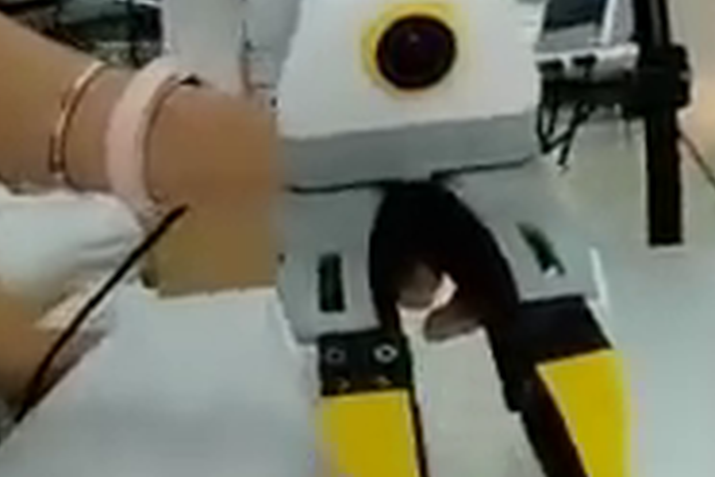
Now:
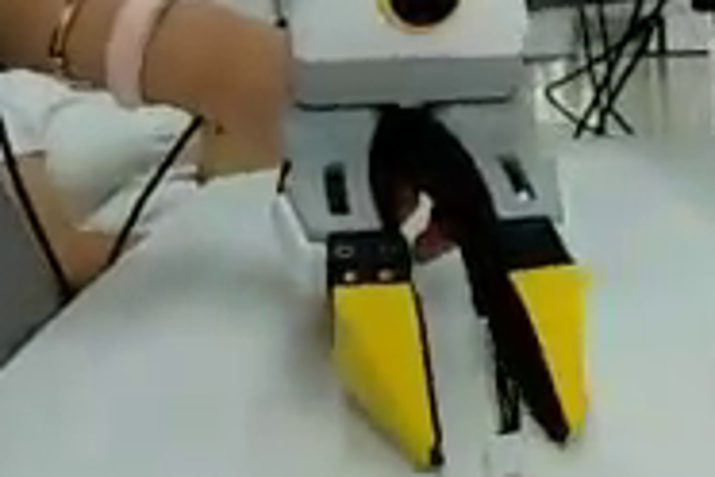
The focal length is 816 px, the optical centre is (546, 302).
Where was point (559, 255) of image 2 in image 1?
moved
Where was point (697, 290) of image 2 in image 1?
hidden
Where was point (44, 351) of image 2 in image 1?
out of view
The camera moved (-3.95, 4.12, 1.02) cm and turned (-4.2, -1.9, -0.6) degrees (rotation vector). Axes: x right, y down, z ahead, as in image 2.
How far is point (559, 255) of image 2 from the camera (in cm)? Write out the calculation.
Match in image 1: it moved, so can't triangulate
Estimated depth ≈ 22.8 cm
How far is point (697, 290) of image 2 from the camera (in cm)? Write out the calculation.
Match in image 1: hidden, so can't triangulate
Estimated depth ≈ 29.8 cm
